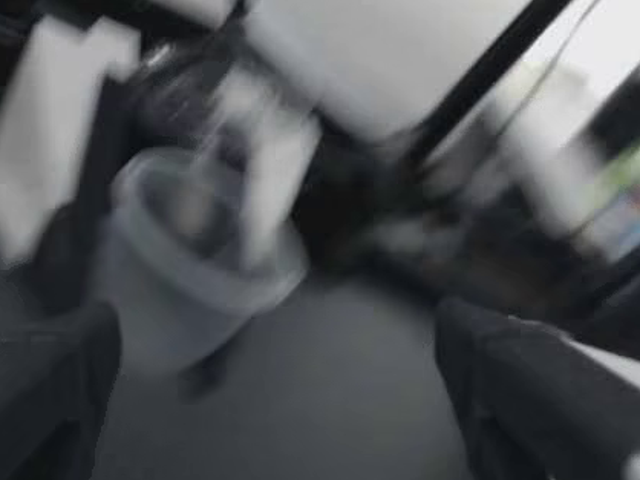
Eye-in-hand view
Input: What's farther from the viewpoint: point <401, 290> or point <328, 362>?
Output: Point <401, 290>
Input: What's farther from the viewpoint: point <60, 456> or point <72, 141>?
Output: Point <72, 141>
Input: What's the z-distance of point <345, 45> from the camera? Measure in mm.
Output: Roughly 803 millimetres
